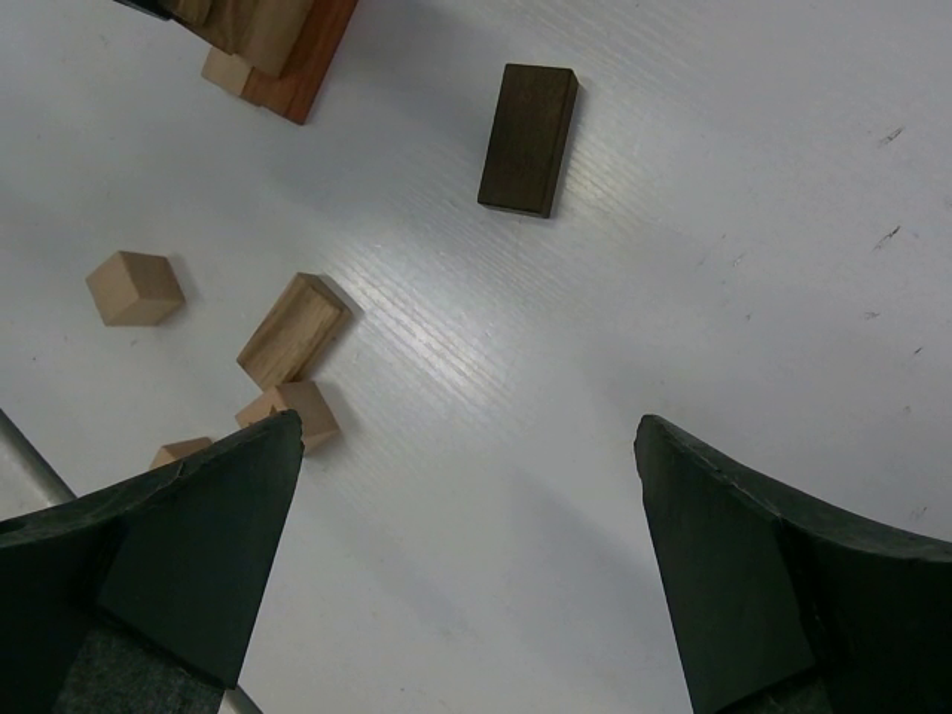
- If you rotated this photo by 180 degrees, would the tan bar at (289,329) be the higher of the two, compared with the dark brown bar at (528,119)?
= yes
- If a person looks straight into the lens, is the tan bar at (289,329) on their right side relative to the dark brown bar at (528,119)?
= yes
- Someone sharing the camera's viewpoint is told to glance toward the tan bar at (289,329). With 12 o'clock straight ahead, should they glance nearer 3 o'clock or 9 o'clock?
= 9 o'clock
